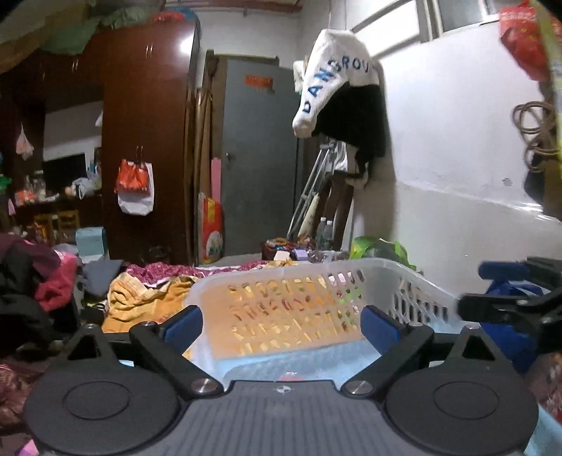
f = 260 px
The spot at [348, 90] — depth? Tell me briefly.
1.03 meters, roughly.
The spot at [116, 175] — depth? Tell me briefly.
1.84 meters, roughly.
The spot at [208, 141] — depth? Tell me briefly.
2.30 meters, roughly.
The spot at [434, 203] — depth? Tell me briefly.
0.88 meters, roughly.
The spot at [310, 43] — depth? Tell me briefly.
1.89 meters, roughly.
